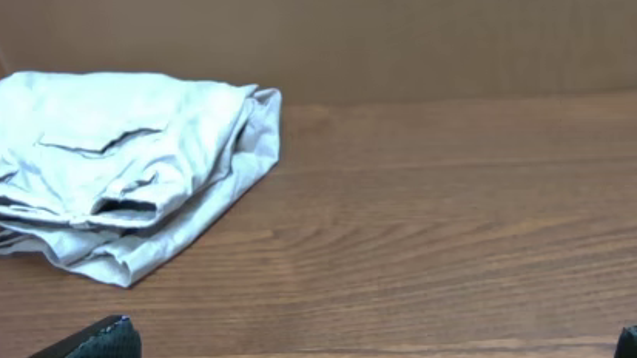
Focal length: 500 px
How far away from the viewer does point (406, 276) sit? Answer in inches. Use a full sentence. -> The depth of point (406, 276) is 13.7 inches.
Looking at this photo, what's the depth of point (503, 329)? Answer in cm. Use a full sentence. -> The z-distance from the camera to point (503, 329) is 29.7 centimeters.
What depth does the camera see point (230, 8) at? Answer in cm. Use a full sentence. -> Point (230, 8) sits 56.5 centimeters from the camera.
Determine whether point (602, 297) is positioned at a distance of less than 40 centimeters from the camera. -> yes
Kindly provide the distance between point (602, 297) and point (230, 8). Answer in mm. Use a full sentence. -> distance from point (602, 297) to point (230, 8) is roughly 464 millimeters
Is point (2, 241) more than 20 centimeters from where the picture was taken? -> yes
